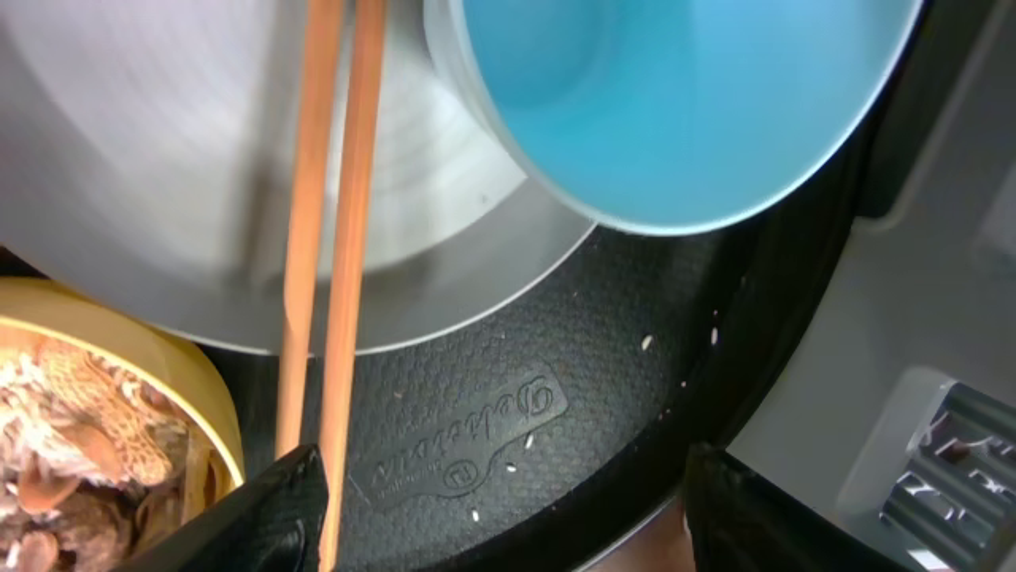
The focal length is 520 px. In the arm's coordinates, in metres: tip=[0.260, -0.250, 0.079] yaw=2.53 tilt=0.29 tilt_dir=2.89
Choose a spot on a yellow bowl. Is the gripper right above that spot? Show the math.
Yellow bowl: at (43, 309)
Going straight down, the gripper lands at: (445, 322)
Error right in the picture: about -0.091 m
Error up in the picture: about 0.020 m
Picture right, in the arm's axes = (cos(yaw), sin(yaw)) = (cos(2.53), sin(2.53)) = (-0.819, 0.574)
Picture up, in the arm's axes = (-sin(yaw), cos(yaw)) = (-0.574, -0.819)
Move = error right * picture right + error up * picture up = -0.091 * (-0.819, 0.574) + 0.020 * (-0.574, -0.819) = (0.063, -0.069) m
Target = tip + move = (0.260, -0.250) + (0.063, -0.069) = (0.323, -0.319) m
Distance to move = sqrt(0.063^2 + (-0.069)^2) = 0.093 m
Lined up (within 0.02 m)? 0.093 >= 0.02, so no
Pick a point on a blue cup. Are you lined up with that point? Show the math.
Blue cup: at (672, 105)
Going straight down, the gripper lands at: (445, 322)
Error right in the picture: about 0.051 m
Error up in the picture: about 0.063 m
Picture right, in the arm's axes = (cos(yaw), sin(yaw)) = (cos(2.53), sin(2.53)) = (-0.819, 0.574)
Picture up, in the arm's axes = (-sin(yaw), cos(yaw)) = (-0.574, -0.819)
Move = error right * picture right + error up * picture up = 0.051 * (-0.819, 0.574) + 0.063 * (-0.574, -0.819) = (-0.078, -0.022) m
Target = tip + move = (0.260, -0.250) + (-0.078, -0.022) = (0.182, -0.272) m
Distance to move = sqrt((-0.078)^2 + (-0.022)^2) = 0.081 m
Lined up (within 0.02 m)? 0.081 >= 0.02, so no
